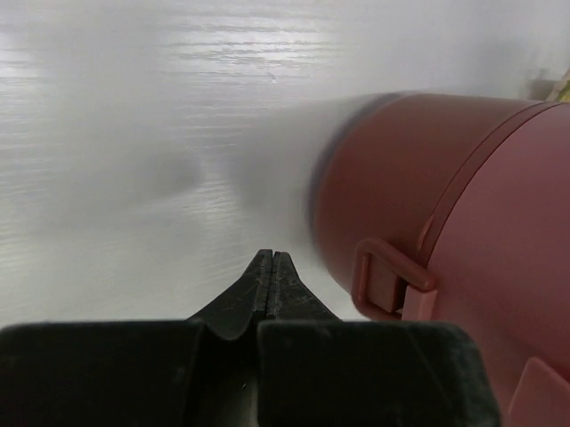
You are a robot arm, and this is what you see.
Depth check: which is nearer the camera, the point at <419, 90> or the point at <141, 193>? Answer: point at <141, 193>
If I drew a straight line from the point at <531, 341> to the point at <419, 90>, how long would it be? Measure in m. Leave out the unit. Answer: 0.178
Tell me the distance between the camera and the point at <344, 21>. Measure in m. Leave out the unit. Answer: 0.187
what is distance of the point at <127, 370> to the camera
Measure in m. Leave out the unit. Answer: 0.031
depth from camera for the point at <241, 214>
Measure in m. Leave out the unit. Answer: 0.200
